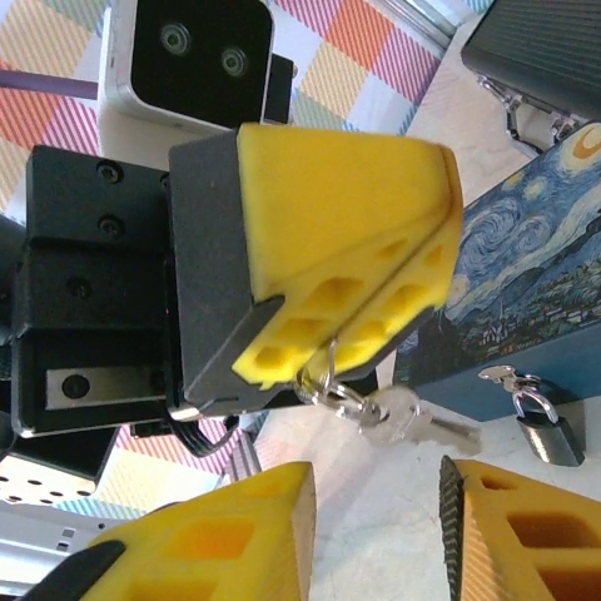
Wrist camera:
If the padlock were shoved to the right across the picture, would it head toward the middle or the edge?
the edge
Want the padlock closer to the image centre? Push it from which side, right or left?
right
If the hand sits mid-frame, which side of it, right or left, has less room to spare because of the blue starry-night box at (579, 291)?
right
